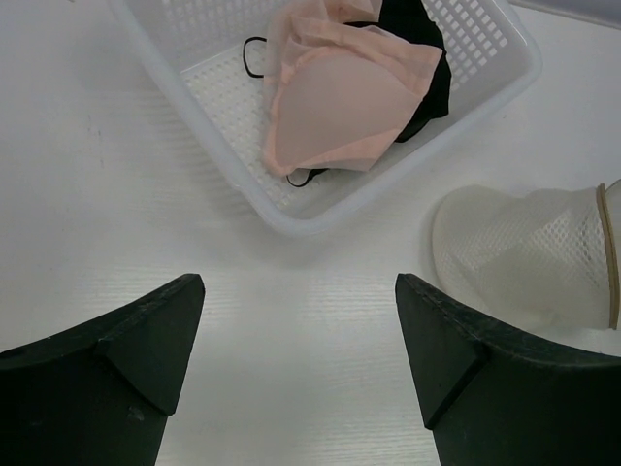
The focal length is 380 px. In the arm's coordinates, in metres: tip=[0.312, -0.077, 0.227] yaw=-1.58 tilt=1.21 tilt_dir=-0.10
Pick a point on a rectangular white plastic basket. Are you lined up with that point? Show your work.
Rectangular white plastic basket: pixel (500, 83)
Spot straight below the gripper: (249, 325)
Error right in the picture: about 0.241 m
Error up in the picture: about 0.246 m
Picture right, in the arm's axes = (cos(yaw), sin(yaw)) = (cos(-1.58), sin(-1.58)) = (-0.009, -1.000)
Picture up, in the arm's axes = (-sin(yaw), cos(yaw)) = (1.000, -0.009)
Move = error right * picture right + error up * picture up = 0.241 * (-0.009, -1.000) + 0.246 * (1.000, -0.009) = (0.244, -0.243) m
Goal = tip + move = (0.312, -0.077) + (0.244, -0.243) = (0.556, -0.320) m
Length of the move = sqrt(0.244^2 + (-0.243)^2) = 0.344 m
Lined up (within 0.02 m)? 0.344 >= 0.02, so no
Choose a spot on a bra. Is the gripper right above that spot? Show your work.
Bra: pixel (349, 97)
Spot straight below the gripper: (249, 325)
Error right in the picture: about 0.076 m
Error up in the picture: about 0.205 m
Picture right, in the arm's axes = (cos(yaw), sin(yaw)) = (cos(-1.58), sin(-1.58)) = (-0.009, -1.000)
Picture up, in the arm's axes = (-sin(yaw), cos(yaw)) = (1.000, -0.009)
Move = error right * picture right + error up * picture up = 0.076 * (-0.009, -1.000) + 0.205 * (1.000, -0.009) = (0.204, -0.078) m
Goal = tip + move = (0.312, -0.077) + (0.204, -0.078) = (0.516, -0.155) m
Length of the move = sqrt(0.204^2 + (-0.078)^2) = 0.218 m
Lined up (within 0.02 m)? 0.218 >= 0.02, so no
